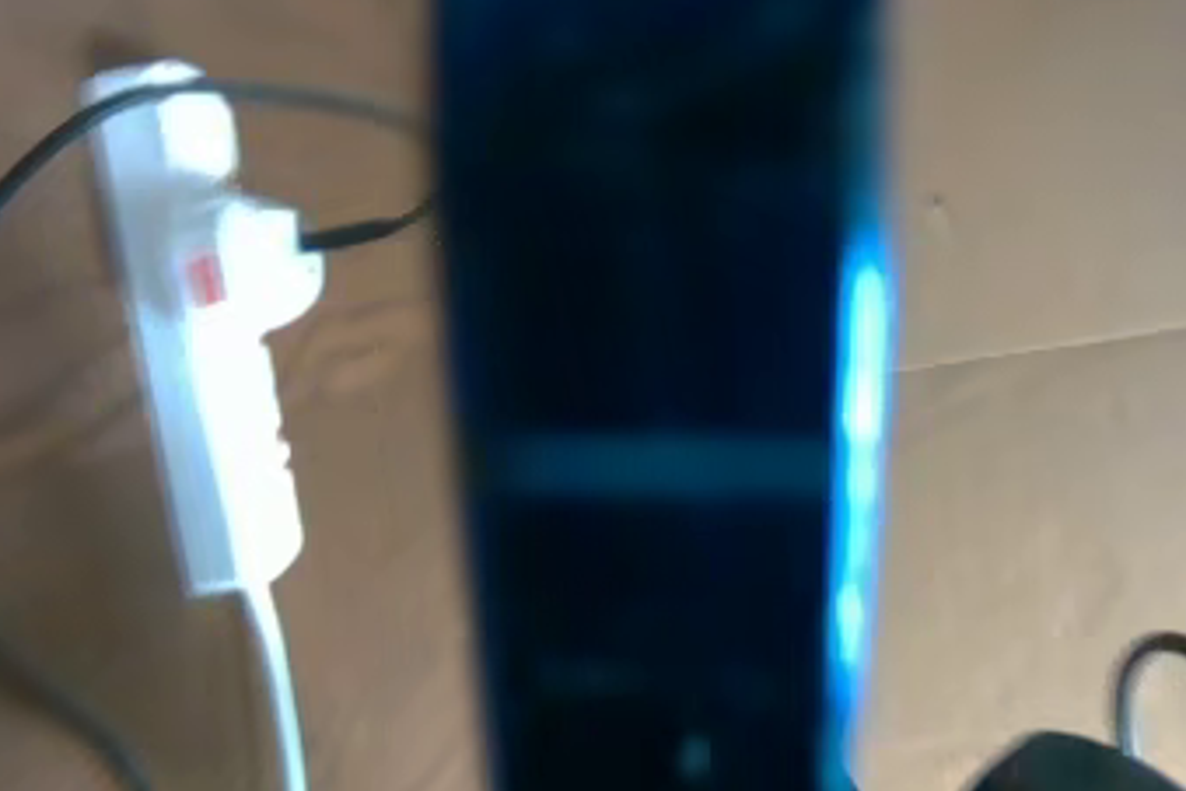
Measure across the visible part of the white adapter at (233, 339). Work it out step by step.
Actual size ~ 19.3 cm
Edges: (182, 94), (282, 571)
Size in the image = sqrt((282 - 182)**2 + (571 - 94)**2) = 487 px
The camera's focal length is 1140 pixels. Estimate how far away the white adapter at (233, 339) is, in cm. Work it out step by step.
Distance = focal length * actual size / size in the image = 1140 * 19.3 / 487 = 45.2 cm
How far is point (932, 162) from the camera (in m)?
0.83
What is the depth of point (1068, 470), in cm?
84.1
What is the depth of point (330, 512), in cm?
58.2
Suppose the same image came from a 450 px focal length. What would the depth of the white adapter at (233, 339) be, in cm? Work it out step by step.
Distance = focal length * actual size / size in the image = 450 * 19.3 / 487 = 17.8 cm
